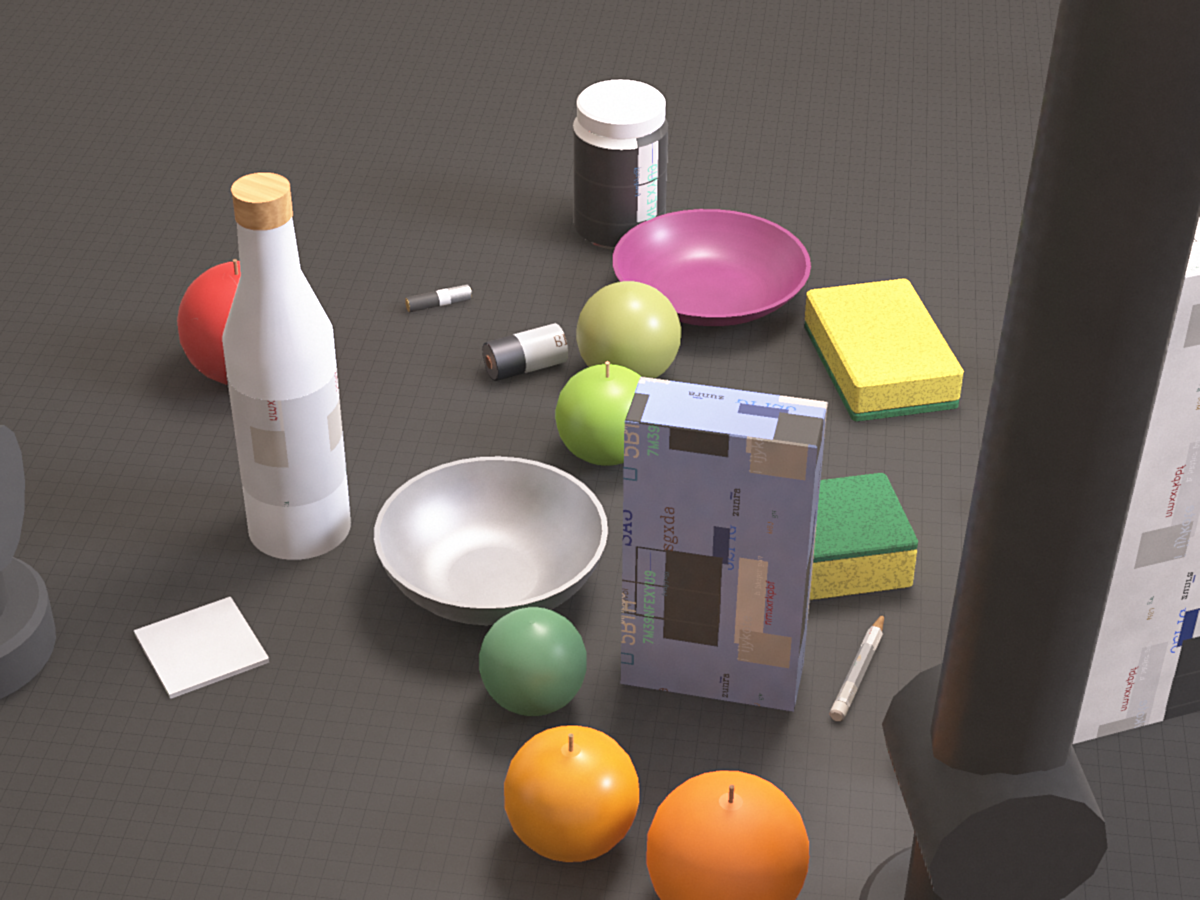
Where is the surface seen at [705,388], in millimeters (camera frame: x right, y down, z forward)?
(52, -30, 1000)

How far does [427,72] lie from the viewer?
1641 millimetres

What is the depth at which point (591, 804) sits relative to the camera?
95.7 cm

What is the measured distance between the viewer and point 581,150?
139.1cm

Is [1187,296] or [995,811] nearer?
[995,811]

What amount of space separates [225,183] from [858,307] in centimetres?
49.4

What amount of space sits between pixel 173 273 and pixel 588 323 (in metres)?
0.323

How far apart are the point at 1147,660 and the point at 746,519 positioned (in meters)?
0.223

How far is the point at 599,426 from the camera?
120.2 cm

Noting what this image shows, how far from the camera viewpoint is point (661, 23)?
1711mm

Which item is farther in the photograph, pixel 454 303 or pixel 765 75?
pixel 765 75

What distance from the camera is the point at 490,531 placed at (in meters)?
1.181

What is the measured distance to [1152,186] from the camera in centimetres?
65.3

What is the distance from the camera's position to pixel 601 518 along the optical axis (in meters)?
1.138

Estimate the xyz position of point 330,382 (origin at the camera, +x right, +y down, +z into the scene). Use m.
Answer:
(-0.149, -0.037, 1.115)

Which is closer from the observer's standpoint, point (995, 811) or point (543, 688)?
point (995, 811)

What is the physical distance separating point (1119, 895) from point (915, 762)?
189mm

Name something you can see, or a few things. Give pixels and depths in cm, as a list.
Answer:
- tile (201, 647): 110.7 cm
- bottle (283, 385): 109.3 cm
